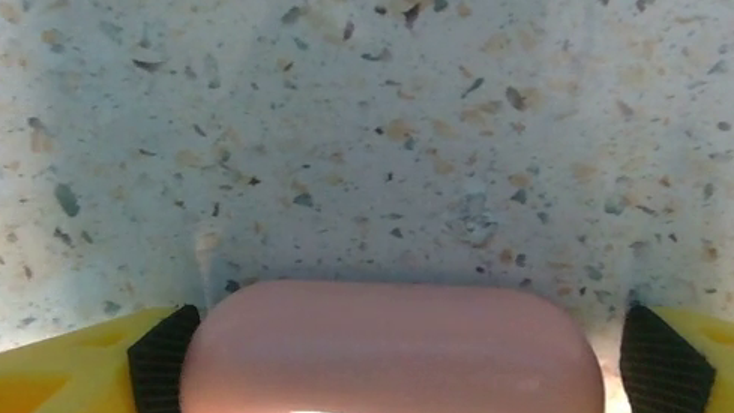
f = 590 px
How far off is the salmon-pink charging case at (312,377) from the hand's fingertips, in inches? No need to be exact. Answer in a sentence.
I'd put it at 1 inch.

